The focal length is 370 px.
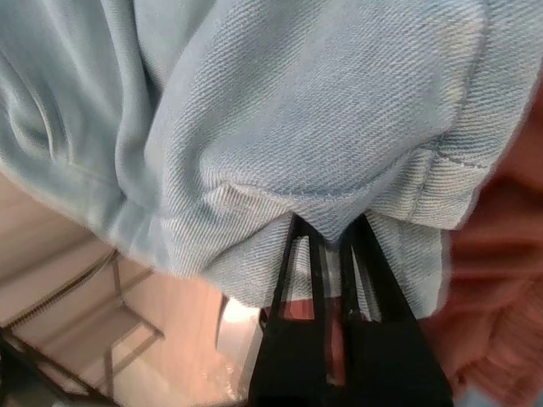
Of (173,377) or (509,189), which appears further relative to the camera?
(173,377)

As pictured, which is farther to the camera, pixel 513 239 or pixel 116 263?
pixel 116 263

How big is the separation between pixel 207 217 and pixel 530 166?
13.2 cm

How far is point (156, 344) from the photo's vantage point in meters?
1.79

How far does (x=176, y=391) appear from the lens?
1836 mm

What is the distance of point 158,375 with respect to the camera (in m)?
1.88

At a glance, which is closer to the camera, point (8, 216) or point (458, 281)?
point (458, 281)

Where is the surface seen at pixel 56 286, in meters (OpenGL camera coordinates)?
(-0.800, -0.311, -1.414)

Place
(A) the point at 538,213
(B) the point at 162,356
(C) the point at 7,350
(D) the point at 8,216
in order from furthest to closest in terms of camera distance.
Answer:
(B) the point at 162,356, (D) the point at 8,216, (C) the point at 7,350, (A) the point at 538,213

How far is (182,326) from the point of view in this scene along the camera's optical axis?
1.63 m

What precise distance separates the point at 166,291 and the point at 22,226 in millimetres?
584

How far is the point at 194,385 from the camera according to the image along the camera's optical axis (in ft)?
5.70

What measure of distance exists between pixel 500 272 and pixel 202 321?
150.6 cm

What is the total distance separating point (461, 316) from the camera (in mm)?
182

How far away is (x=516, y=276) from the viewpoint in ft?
0.54

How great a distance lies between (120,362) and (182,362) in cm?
43.8

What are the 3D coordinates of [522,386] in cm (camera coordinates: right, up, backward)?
(12.8, -9.3, -17.5)

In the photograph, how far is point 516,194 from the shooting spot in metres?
0.16

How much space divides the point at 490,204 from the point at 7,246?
1523 mm

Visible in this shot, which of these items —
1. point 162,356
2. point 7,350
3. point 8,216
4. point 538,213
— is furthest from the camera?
point 162,356

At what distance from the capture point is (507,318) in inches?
6.75

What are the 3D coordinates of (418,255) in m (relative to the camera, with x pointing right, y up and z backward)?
(0.050, -0.018, -0.120)
